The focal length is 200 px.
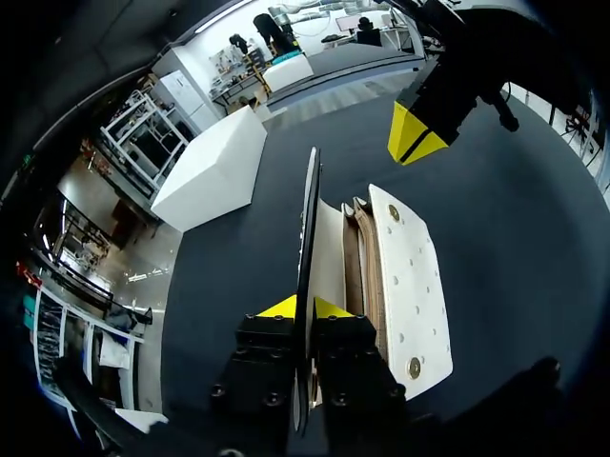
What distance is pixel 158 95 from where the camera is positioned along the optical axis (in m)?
2.641

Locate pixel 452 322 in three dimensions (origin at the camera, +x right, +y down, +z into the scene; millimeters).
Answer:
(195, 127, 191)

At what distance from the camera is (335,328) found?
0.264 ft

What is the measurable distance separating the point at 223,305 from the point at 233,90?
5322 millimetres

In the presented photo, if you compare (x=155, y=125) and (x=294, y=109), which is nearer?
(x=294, y=109)

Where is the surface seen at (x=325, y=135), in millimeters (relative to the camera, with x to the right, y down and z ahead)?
(60, -263, 540)

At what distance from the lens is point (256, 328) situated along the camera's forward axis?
7.9cm

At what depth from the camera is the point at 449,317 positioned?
0.645 feet

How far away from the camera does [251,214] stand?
0.477 m

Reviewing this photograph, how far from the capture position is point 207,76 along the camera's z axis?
3.635 meters

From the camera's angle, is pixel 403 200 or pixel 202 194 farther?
pixel 202 194

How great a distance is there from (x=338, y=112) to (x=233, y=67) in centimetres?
505.9

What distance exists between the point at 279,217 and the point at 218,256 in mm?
177

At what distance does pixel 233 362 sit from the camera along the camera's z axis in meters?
0.064

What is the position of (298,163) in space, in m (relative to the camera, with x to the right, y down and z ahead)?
(-0.015, -0.167, 0.514)

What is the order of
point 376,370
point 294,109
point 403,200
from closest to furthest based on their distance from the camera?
1. point 376,370
2. point 403,200
3. point 294,109

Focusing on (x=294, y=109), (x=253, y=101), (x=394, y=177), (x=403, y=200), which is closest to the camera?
(x=403, y=200)

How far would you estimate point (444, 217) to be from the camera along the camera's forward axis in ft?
0.894

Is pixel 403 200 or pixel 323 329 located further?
pixel 403 200

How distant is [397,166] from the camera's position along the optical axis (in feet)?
1.218

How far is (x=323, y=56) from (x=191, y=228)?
6.754ft

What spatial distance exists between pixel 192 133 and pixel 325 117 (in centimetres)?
406.7

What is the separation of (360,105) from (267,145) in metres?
0.355
